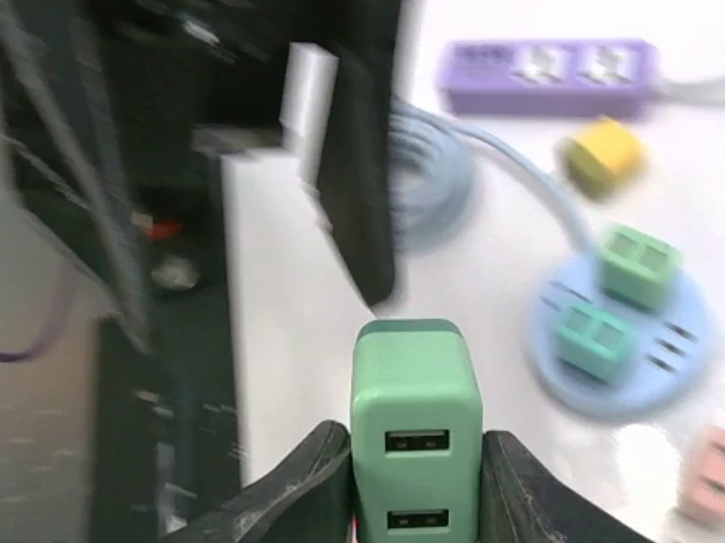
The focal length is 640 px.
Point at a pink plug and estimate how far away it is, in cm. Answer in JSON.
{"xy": [722, 482], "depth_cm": 30.0}
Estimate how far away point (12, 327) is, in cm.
56.5
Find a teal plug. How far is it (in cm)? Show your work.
Location: (416, 408)
Edge pixels: (353, 440), (481, 440)
Span in the image = 481 − 353 = 128 px
Real span ≈ 2.5 cm
Distance from the camera = focal length × real span ÷ span in the image = 640 × 2.5 ÷ 128 = 12.5 cm
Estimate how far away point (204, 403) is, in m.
0.48
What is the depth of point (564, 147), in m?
0.45
